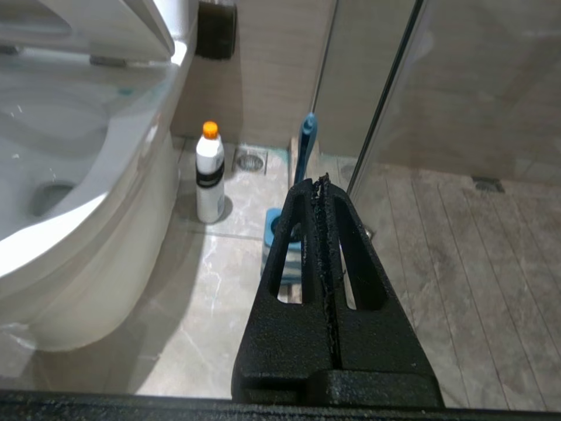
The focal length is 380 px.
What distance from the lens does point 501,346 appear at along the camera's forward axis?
2.329 ft

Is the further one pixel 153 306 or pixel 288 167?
pixel 288 167

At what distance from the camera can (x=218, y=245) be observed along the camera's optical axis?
0.85 meters

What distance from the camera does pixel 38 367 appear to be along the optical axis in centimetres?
63.0

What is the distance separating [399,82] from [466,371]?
543 millimetres

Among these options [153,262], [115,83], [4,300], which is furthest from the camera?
[153,262]

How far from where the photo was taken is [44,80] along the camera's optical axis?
0.61m

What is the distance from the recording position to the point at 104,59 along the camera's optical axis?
1.908 ft

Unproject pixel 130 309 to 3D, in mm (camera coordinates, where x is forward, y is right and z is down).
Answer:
(700, -282, 183)

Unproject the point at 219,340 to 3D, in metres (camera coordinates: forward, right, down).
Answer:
(0.711, -0.118, 0.245)

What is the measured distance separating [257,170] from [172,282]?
0.39 metres

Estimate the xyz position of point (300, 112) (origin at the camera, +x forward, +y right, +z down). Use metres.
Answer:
(1.011, 0.050, -0.264)

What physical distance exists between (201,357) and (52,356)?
254 mm

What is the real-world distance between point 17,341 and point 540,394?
3.029ft

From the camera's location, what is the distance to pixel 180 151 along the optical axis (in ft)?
3.35

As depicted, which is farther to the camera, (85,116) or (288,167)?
(288,167)

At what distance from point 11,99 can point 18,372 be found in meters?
0.46

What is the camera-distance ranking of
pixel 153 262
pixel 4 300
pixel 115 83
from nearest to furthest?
pixel 4 300 < pixel 115 83 < pixel 153 262

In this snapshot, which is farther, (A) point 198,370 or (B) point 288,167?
(B) point 288,167

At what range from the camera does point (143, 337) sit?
689mm

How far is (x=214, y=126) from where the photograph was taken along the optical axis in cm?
73.4

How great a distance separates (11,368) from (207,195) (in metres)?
0.45

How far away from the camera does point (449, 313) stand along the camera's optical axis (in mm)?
746
